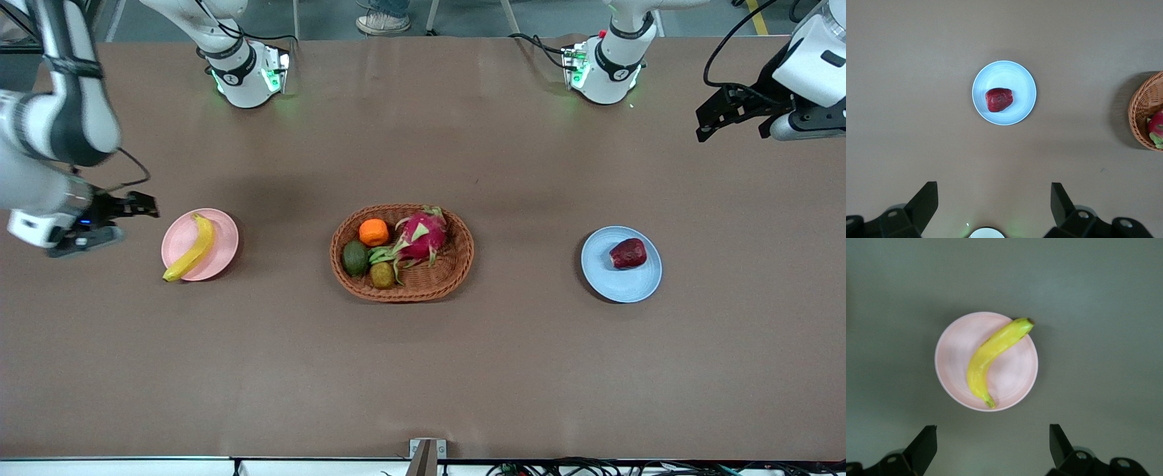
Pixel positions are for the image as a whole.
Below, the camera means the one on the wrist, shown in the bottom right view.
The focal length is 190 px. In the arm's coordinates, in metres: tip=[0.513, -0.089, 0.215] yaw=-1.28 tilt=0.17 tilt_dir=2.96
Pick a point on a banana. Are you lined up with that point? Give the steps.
Banana: at (992, 352)
Going straight down, the gripper lands at: (1007, 359)
Gap right in the picture ≈ -0.024 m
Gap up in the picture ≈ 0.023 m
Picture right, in the arm's axes = (cos(yaw), sin(yaw)) = (cos(-1.28), sin(-1.28)) = (0.287, -0.958)
Picture up, in the arm's axes = (-sin(yaw), cos(yaw)) = (0.958, 0.287)
Move = gap right * picture right + gap up * picture up = -0.024 * (0.287, -0.958) + 0.023 * (0.958, 0.287) = (0.015, 0.030) m
Target = tip + move = (0.513, -0.089) + (0.015, 0.030) = (0.528, -0.059) m
Distance to move = sqrt(0.015^2 + 0.030^2) = 0.034 m
Lined up (within 0.02 m)? 0.034 >= 0.02, so no
